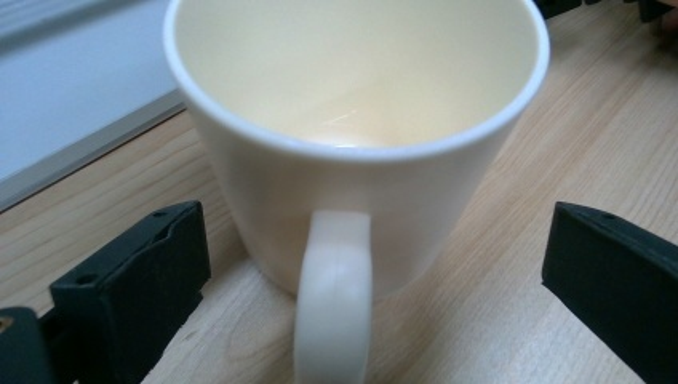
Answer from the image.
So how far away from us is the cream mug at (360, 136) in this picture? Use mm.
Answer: In camera coordinates, the cream mug at (360, 136) has a depth of 155 millimetres.
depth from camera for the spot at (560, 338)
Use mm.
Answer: The distance from the camera to the spot at (560, 338) is 128 millimetres.
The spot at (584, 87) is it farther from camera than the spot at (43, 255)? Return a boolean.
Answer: true
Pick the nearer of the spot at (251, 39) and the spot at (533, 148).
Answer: Of the spot at (251, 39) and the spot at (533, 148), the camera is closer to the spot at (251, 39).
